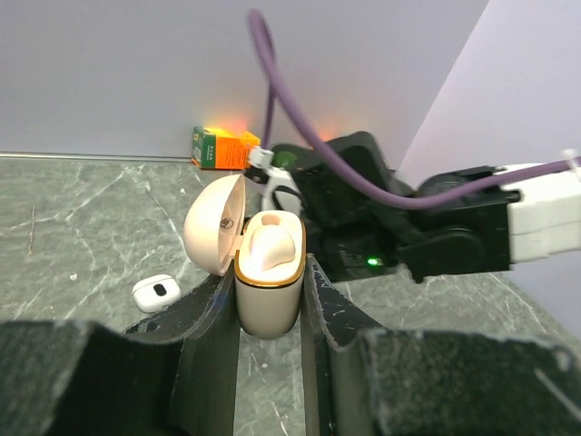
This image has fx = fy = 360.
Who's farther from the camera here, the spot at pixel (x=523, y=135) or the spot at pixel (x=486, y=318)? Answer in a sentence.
In terms of distance to the camera, between the spot at pixel (x=523, y=135) and the spot at pixel (x=486, y=318) the larger belongs to the spot at pixel (x=523, y=135).
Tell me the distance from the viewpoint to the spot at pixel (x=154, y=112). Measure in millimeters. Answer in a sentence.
The z-distance from the camera to the spot at pixel (x=154, y=112) is 672 millimeters.
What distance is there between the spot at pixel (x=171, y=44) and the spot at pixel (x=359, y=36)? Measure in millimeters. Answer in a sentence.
As the crow flies, the spot at pixel (x=171, y=44) to the spot at pixel (x=359, y=36) is 386 millimeters.
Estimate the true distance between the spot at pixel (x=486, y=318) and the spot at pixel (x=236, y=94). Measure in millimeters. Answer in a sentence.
In the real scene, the spot at pixel (x=486, y=318) and the spot at pixel (x=236, y=94) are separated by 630 millimeters, point to point.
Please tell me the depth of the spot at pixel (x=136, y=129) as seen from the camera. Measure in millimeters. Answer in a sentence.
From where the picture was taken, the spot at pixel (x=136, y=129) is about 678 millimeters away.
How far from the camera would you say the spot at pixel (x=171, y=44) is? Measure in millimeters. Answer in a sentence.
Looking through the camera, the spot at pixel (x=171, y=44) is about 608 millimeters away.
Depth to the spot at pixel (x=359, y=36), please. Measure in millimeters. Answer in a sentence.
Judging by eye, the spot at pixel (x=359, y=36) is 746 millimeters from the camera.
